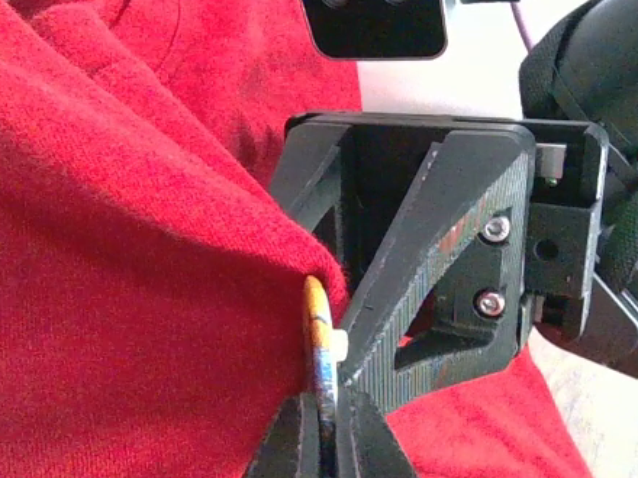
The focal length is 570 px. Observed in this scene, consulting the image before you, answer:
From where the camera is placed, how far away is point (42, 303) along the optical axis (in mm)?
138

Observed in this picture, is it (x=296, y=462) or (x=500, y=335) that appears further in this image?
(x=500, y=335)

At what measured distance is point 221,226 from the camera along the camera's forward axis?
0.12m

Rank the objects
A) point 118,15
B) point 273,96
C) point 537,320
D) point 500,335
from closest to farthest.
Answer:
1. point 500,335
2. point 537,320
3. point 118,15
4. point 273,96

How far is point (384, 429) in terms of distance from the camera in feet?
0.26

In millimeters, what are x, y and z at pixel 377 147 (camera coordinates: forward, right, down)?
(167, 17, -27)

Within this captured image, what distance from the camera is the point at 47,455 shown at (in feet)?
0.42

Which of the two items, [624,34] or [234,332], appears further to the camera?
[624,34]

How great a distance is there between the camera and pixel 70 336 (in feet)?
0.46

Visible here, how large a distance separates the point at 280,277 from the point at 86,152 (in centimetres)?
5.1

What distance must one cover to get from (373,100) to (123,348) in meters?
0.21

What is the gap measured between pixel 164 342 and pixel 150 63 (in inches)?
4.27

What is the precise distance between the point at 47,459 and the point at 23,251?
0.161 feet

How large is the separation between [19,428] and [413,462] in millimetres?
161

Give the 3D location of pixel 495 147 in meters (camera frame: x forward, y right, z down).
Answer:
(0.140, 0.044, -0.023)

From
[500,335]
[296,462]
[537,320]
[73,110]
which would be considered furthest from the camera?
[537,320]

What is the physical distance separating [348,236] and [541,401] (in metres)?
0.25

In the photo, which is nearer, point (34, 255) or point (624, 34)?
point (34, 255)

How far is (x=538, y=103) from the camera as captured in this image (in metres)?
0.21

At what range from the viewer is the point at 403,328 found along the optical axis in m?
0.12

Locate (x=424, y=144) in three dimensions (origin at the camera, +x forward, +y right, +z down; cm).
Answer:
(16.0, 3.0, -2.7)

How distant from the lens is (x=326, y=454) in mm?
83

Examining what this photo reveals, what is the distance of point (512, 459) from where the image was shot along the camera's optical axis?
0.30 meters
